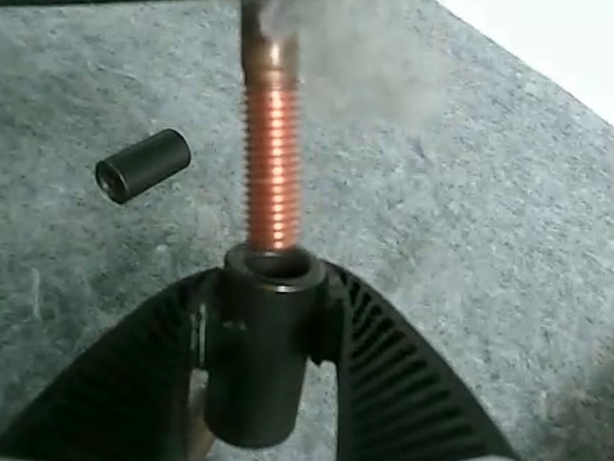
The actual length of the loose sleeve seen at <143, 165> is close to 4 centimetres.
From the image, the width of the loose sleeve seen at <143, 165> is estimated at 2 centimetres.
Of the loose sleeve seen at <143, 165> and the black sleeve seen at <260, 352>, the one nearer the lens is the black sleeve.
